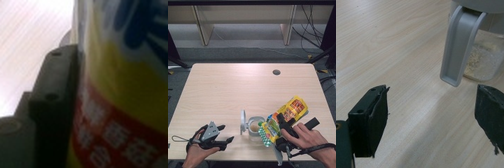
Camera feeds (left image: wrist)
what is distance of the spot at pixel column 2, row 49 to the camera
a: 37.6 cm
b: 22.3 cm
a
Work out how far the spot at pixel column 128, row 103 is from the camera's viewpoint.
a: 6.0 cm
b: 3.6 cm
a
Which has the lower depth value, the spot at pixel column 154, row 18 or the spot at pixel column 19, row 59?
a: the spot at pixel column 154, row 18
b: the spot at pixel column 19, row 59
a
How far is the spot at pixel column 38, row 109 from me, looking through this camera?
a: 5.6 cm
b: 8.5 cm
b
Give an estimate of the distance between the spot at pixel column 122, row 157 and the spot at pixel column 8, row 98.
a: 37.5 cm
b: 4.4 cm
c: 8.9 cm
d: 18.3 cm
a
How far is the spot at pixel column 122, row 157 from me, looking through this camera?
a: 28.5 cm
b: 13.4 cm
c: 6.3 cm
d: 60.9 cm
c
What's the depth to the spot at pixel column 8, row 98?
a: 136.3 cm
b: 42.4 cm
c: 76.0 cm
b
